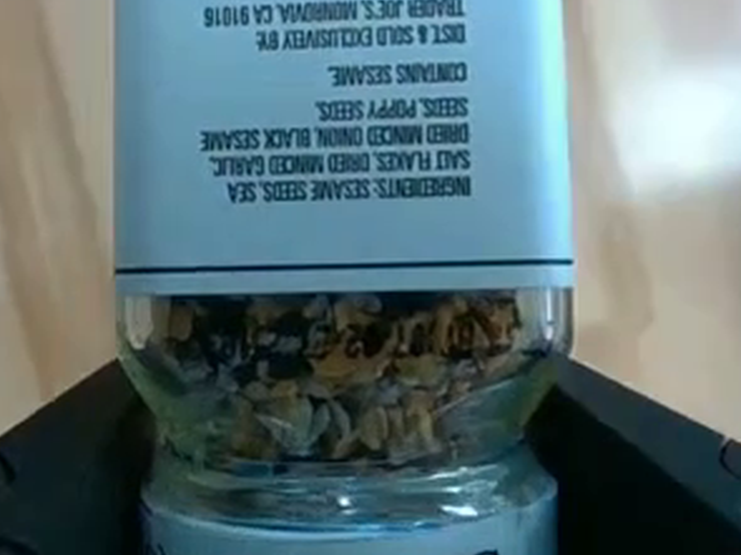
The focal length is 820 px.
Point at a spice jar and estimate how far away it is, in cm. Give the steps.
Pixel: (345, 174)
Edge pixels: (116, 236), (568, 236)
Size in the image = 568 - 116 = 452 px
Physical size ≈ 4.0 cm
Distance from the camera = focal length × physical size / size in the image = 820 × 4.0 / 452 = 7.3 cm
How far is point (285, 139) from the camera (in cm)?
7.0
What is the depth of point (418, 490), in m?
0.072
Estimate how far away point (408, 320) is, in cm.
7.0
